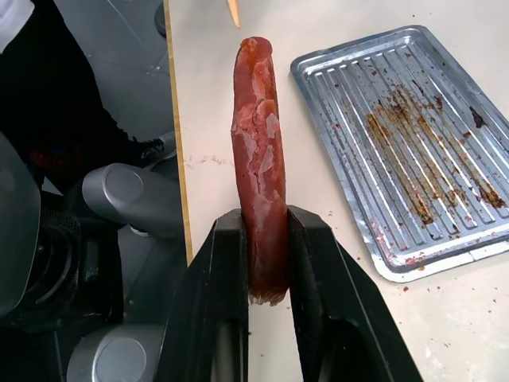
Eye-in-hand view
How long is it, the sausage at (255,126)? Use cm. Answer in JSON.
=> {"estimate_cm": 8.8}
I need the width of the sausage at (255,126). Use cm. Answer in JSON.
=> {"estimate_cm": 1.4}
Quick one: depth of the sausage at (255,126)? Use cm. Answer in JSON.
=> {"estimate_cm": 9.1}
